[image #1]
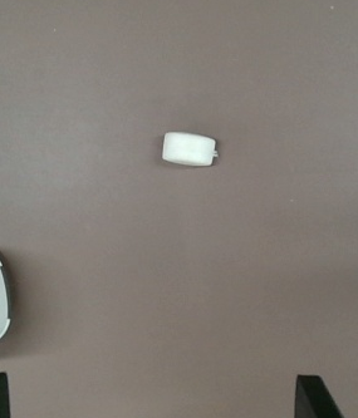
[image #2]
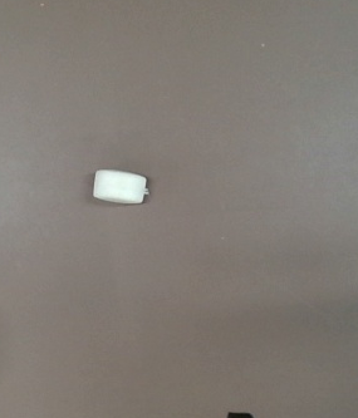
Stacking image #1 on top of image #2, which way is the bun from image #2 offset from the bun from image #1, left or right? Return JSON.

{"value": "left"}

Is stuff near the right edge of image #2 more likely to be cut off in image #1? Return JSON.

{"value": "yes"}

